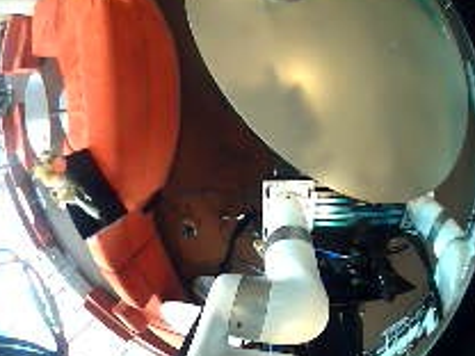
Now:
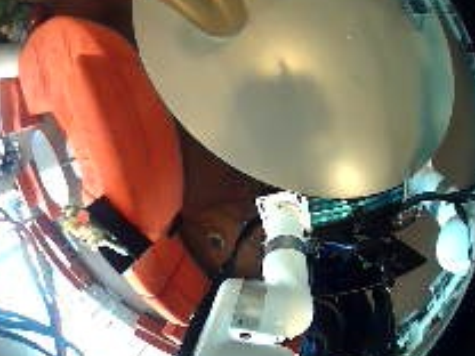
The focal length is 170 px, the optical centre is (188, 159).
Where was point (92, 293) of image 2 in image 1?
[50, 255]
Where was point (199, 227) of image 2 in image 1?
[176, 210]
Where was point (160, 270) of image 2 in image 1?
[126, 246]
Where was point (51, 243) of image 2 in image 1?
[20, 194]
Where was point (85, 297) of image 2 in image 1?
[42, 258]
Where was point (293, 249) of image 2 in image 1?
[306, 243]
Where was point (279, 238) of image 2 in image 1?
[289, 228]
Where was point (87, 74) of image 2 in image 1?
[109, 14]
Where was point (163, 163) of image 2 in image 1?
[159, 131]
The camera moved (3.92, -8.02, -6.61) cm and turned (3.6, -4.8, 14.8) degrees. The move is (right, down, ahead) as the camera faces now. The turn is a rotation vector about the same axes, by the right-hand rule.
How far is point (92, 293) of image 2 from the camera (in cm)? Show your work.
Match in image 1: (50, 255)
Lens distortion: too large to triangulate
Depth ~ 306.5 cm
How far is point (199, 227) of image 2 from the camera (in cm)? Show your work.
Match in image 1: (176, 210)
Lens distortion: small
Without the rotation = (176, 210) rotated by (-3.6, 4.8, -14.8) degrees = (205, 221)
Parallax in x = 205 - 199 = 6 px, too small to triangulate
Depth ~ 141.4 cm
